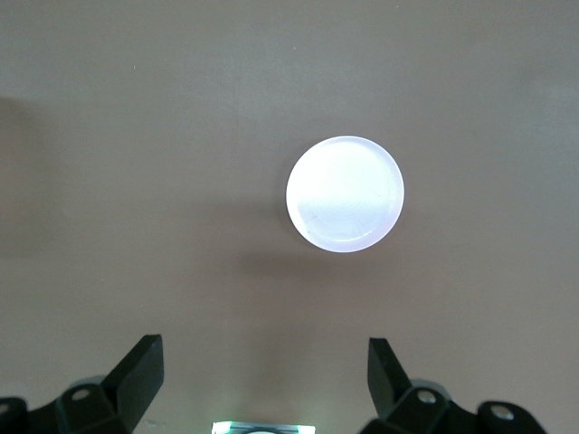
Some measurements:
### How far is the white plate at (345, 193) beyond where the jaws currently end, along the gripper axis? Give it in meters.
0.409

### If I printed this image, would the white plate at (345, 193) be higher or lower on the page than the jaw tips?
higher

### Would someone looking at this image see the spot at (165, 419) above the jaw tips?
no

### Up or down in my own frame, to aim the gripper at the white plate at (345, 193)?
up

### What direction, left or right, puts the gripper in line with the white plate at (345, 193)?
right

